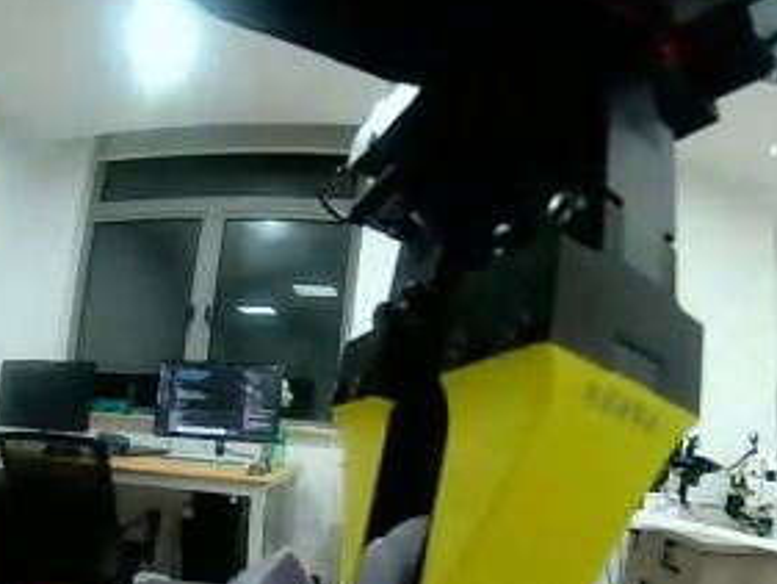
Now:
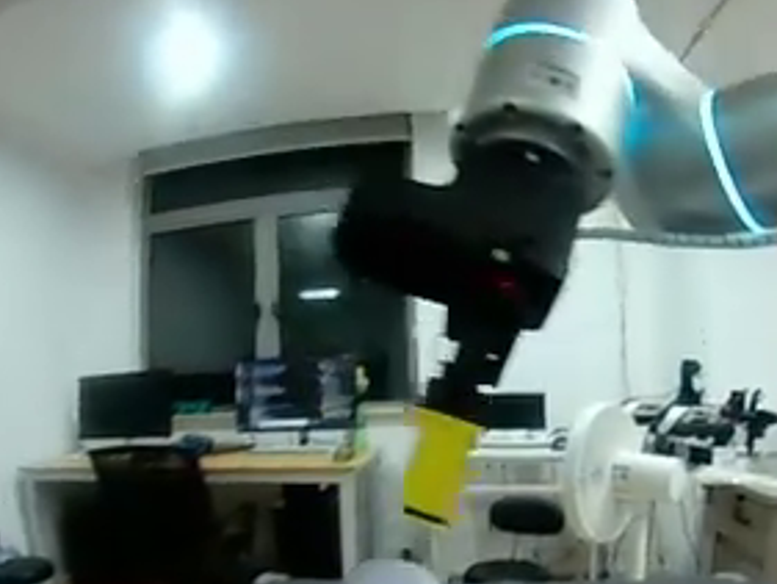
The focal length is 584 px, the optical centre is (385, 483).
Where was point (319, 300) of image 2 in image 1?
[253, 309]
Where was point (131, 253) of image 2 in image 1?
[73, 239]
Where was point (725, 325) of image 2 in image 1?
hidden
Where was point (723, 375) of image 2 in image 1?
hidden
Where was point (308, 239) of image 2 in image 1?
[251, 246]
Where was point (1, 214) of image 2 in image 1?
out of view
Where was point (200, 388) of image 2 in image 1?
[122, 388]
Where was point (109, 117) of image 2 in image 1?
[76, 93]
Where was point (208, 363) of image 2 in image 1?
[133, 363]
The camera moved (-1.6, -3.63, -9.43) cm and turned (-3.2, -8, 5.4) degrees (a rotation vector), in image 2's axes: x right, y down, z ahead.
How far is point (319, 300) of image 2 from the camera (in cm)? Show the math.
In image 1: (253, 309)
Lens distortion: too large to triangulate
Depth: about 312.2 cm
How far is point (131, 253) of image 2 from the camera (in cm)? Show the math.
In image 1: (73, 239)
Lens distortion: too large to triangulate
Depth: about 314.0 cm
